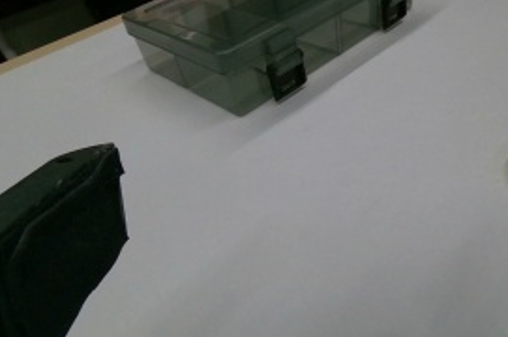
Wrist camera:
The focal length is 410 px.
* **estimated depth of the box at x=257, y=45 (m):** 0.240
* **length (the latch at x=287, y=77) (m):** 0.039
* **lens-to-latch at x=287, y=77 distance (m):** 0.262
